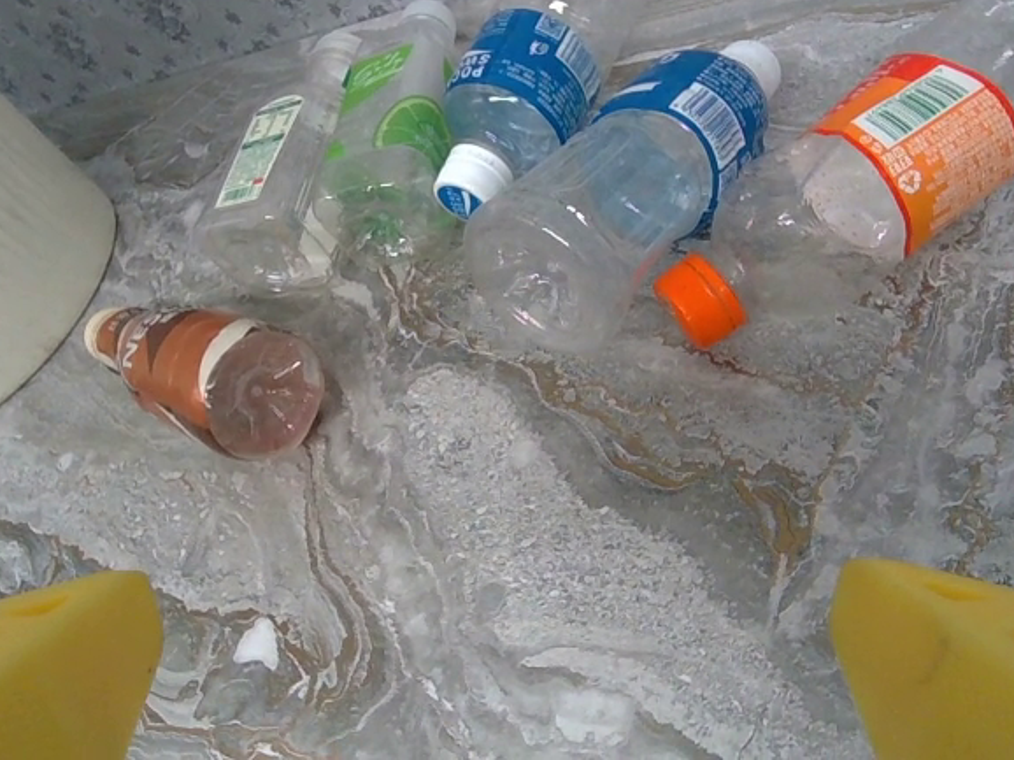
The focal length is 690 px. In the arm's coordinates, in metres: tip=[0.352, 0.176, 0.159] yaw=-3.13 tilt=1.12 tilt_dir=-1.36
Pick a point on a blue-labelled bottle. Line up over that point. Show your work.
Blue-labelled bottle: pixel (562, 250)
Spot straight below the gripper: (682, 722)
Offset right in the picture ≈ -0.001 m
Offset up in the picture ≈ 0.123 m
Picture right, in the arm's axes = (cos(yaw), sin(yaw)) = (cos(-3.13), sin(-3.13)) = (-1.000, -0.012)
Picture up, in the arm's axes = (-sin(yaw), cos(yaw)) = (0.012, -1.000)
Move = offset right × picture right + offset up × picture up = -0.001 × (-1.000, -0.012) + 0.123 × (0.012, -1.000) = (0.002, -0.123) m
Goal = tip + move = (0.352, 0.176) + (0.002, -0.123) = (0.354, 0.053) m
Length of the move = √(0.002² + (-0.123)²) = 0.123 m
Lined up before the move (within 0.02 m)? 0.123 ≥ 0.02, so no
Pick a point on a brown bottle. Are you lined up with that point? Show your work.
Brown bottle: pixel (234, 381)
Spot straight below the gripper: (682, 722)
Offset right in the picture ≈ -0.142 m
Offset up in the picture ≈ 0.121 m
Picture right, in the arm's axes = (cos(yaw), sin(yaw)) = (cos(-3.13), sin(-3.13)) = (-1.000, -0.012)
Picture up, in the arm's axes = (-sin(yaw), cos(yaw)) = (0.012, -1.000)
Move = offset right × picture right + offset up × picture up = -0.142 × (-1.000, -0.012) + 0.121 × (0.012, -1.000) = (0.143, -0.119) m
Goal = tip + move = (0.352, 0.176) + (0.143, -0.119) = (0.495, 0.057) m
Length of the move = √(0.143² + (-0.119)²) = 0.186 m
Lined up (within 0.02 m)? 0.186 ≥ 0.02, so no
